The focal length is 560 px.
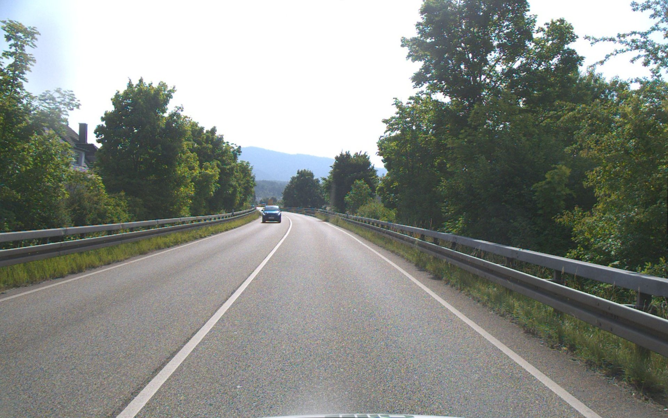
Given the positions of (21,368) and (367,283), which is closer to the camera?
(21,368)

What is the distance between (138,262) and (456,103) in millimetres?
13431

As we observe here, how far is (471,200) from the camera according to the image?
48.2 ft

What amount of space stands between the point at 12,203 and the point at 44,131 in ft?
5.86

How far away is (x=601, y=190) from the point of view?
871cm

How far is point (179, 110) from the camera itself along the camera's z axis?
29266 mm

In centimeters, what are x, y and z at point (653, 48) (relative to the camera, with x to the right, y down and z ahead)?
(457, -217, 817)

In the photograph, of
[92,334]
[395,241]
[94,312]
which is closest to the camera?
[92,334]

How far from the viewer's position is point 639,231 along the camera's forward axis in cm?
817

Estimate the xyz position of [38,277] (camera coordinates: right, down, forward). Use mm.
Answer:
(-6034, 1379, 11278)

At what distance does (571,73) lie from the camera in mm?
20160

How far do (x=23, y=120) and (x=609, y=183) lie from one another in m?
12.4

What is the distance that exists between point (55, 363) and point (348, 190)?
198 ft

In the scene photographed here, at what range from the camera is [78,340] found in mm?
6946

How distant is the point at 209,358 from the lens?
6.22 m

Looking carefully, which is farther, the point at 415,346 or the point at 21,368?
the point at 415,346

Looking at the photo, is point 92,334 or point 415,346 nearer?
point 415,346

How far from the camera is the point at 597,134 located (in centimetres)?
768

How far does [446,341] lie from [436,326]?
99 cm

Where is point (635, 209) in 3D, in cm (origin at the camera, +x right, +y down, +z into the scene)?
(406, 5, 771)

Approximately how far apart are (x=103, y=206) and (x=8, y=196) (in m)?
7.03

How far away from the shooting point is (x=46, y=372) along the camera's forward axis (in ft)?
18.5

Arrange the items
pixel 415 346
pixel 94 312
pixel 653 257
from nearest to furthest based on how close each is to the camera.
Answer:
pixel 415 346 → pixel 653 257 → pixel 94 312
